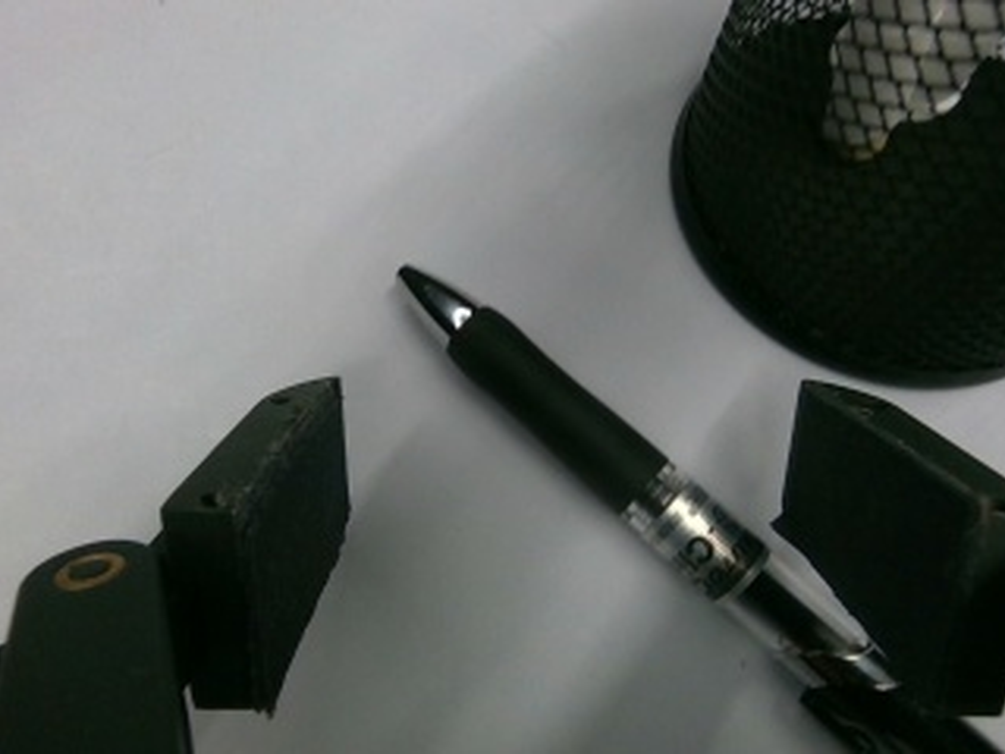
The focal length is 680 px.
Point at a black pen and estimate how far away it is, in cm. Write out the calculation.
Location: (695, 535)
Endpoints: (407, 268), (864, 690)
Size in the image = sqrt((864 - 407)**2 + (690 - 268)**2) = 622 px
Real size ~ 9.6 cm
Depth = focal length * real size / size in the image = 680 * 9.6 / 622 = 10.5 cm
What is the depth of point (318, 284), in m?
0.125
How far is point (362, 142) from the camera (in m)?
0.136
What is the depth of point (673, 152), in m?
0.136
